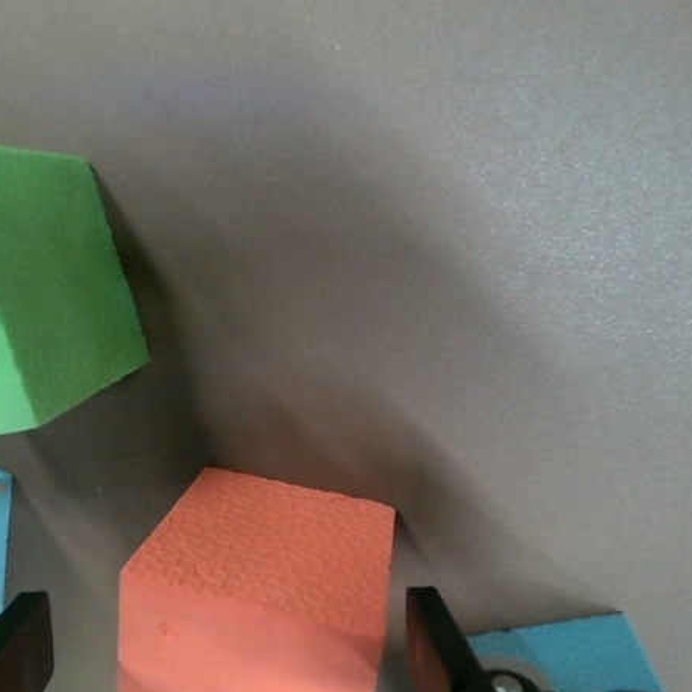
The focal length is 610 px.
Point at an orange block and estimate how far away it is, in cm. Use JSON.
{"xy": [251, 631], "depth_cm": 12.4}
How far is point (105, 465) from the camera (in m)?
0.190
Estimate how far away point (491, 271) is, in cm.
14.9
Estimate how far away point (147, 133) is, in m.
0.160
